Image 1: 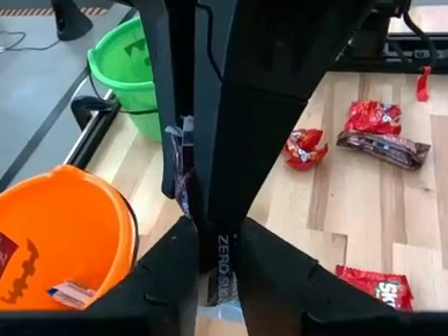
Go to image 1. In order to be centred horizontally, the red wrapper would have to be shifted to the left.
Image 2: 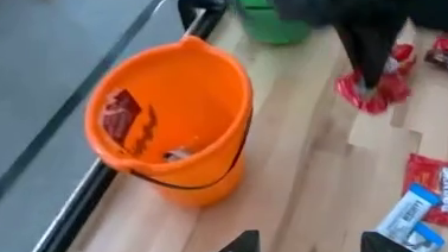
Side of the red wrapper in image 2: right.
